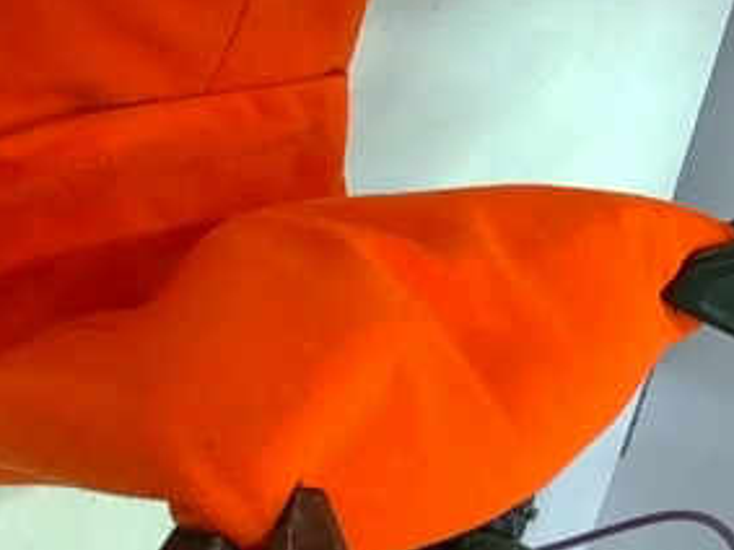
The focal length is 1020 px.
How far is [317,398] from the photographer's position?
0.505 feet

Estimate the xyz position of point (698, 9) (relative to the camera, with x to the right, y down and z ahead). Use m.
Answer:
(0.196, -0.156, 0.636)

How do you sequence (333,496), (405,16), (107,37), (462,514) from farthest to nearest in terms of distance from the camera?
(405,16)
(107,37)
(462,514)
(333,496)

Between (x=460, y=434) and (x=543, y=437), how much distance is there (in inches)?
1.12

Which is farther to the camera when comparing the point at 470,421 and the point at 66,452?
the point at 470,421

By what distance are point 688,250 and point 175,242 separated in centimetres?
14.1

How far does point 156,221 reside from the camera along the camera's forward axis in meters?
0.289

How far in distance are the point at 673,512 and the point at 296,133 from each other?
646 millimetres

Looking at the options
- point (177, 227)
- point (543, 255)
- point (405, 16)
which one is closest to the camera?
point (543, 255)

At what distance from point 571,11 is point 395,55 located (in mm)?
143

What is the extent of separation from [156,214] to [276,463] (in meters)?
0.163

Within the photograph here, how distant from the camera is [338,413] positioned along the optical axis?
15.6 centimetres

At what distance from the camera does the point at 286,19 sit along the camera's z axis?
0.313 m

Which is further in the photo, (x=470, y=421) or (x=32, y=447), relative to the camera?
(x=470, y=421)

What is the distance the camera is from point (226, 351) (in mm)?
154

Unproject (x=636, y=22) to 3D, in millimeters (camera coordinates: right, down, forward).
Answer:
(141, -132, 564)

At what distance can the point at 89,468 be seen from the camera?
0.448 feet

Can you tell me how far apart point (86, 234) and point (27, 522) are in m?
0.100

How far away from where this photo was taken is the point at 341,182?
356 mm

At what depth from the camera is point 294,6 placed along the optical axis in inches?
12.35

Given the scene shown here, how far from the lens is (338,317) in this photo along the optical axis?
17.1cm

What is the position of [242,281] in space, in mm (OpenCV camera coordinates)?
(-21, 1, 175)

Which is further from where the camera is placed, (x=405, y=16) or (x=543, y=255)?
(x=405, y=16)
